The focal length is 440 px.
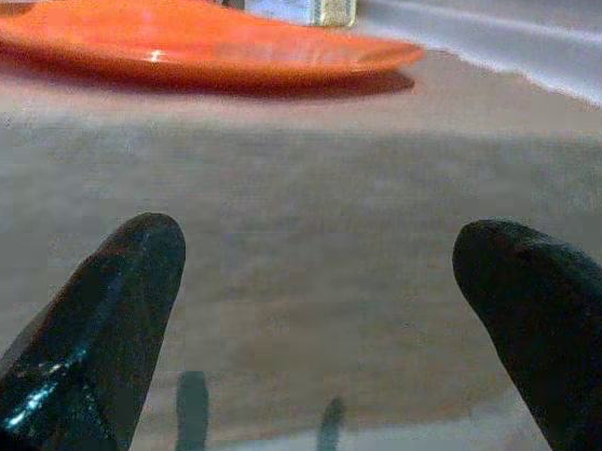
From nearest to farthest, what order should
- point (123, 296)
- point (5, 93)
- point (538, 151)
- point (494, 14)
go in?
point (123, 296) < point (5, 93) < point (538, 151) < point (494, 14)

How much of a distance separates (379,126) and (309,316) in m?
0.096

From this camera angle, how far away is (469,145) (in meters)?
0.176

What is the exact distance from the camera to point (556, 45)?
0.986 ft

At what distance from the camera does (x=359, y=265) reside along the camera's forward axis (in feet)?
0.646

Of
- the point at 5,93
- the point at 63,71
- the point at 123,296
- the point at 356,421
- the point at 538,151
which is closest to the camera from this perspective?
the point at 123,296

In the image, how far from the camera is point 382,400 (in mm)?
275

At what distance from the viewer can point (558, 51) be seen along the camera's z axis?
0.980 ft

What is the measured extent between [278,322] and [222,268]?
0.149ft

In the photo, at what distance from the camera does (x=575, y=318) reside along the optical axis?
0.069 meters

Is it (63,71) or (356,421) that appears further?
(356,421)

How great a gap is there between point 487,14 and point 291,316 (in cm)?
32.3

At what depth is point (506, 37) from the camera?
1.124 ft

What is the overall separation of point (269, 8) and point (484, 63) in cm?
25.9

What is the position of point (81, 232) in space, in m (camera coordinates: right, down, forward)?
(-0.078, 0.003, 0.154)

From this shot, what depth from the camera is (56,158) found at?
0.449 ft

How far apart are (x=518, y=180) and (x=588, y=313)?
13.8 cm

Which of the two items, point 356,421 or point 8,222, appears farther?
point 356,421

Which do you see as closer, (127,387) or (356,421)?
(127,387)

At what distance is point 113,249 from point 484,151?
6.00 inches

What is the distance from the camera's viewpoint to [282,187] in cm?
16.4

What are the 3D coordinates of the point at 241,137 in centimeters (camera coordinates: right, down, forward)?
(-2.0, -3.0, 15.0)

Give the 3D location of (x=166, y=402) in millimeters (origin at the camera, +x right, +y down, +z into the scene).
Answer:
(-70, 92, 229)
